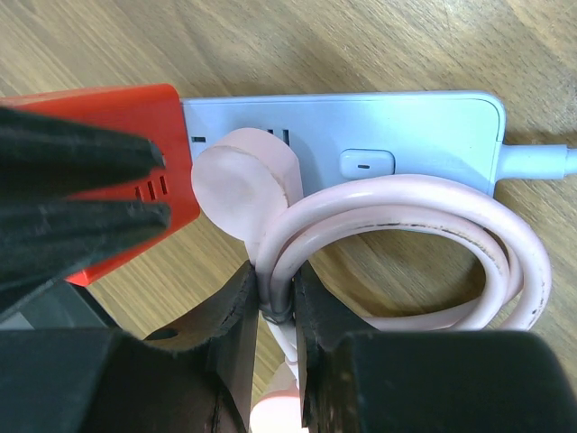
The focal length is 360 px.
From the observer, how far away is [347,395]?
0.034 meters

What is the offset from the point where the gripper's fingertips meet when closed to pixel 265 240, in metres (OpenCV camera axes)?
(-0.003, -0.012, -0.031)

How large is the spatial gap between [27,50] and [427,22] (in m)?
0.224

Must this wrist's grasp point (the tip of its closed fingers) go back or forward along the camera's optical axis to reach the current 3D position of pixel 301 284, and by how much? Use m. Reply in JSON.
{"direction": "back", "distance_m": 0.039}

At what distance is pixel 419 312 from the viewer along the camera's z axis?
162 mm

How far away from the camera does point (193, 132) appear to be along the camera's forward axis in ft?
0.466

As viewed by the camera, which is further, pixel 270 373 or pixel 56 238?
pixel 270 373

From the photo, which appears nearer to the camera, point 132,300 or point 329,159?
point 329,159

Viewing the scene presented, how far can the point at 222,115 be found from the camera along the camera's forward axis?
133 mm

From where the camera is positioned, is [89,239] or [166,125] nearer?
[89,239]

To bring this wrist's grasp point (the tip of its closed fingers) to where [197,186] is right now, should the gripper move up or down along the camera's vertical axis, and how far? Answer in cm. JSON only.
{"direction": "up", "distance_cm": 3.0}

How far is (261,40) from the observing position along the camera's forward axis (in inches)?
5.74

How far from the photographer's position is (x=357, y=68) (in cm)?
13.4

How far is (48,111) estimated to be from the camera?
0.099 metres

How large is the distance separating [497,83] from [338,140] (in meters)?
0.056

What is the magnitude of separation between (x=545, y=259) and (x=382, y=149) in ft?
0.194

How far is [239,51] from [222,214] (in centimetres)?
7.5

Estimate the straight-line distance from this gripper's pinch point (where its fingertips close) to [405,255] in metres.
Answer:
0.056

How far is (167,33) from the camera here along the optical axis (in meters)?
0.164

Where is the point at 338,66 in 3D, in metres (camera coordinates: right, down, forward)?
(0.019, -0.059, 0.137)

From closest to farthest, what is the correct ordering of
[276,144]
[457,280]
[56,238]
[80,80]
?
[56,238] < [276,144] < [457,280] < [80,80]

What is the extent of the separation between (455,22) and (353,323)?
0.103 meters

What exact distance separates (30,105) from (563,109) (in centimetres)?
16.0

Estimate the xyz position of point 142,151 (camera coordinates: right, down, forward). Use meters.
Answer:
(-0.034, -0.016, 0.082)

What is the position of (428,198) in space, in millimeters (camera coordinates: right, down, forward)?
(38, -6, 99)

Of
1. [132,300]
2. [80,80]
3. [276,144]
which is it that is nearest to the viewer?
[276,144]

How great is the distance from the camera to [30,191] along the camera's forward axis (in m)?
0.079
